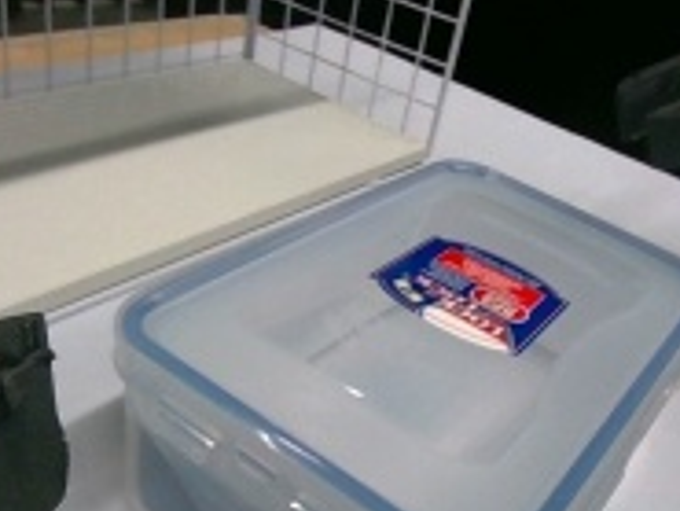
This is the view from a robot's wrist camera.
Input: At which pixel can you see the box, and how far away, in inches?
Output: (417, 409), 7.7in
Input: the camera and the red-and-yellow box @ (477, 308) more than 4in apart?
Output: This image doesn't seem to have a red-and-yellow box in it.
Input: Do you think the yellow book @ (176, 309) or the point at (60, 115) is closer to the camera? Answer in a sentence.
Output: No yellow book in view, so I can't say.
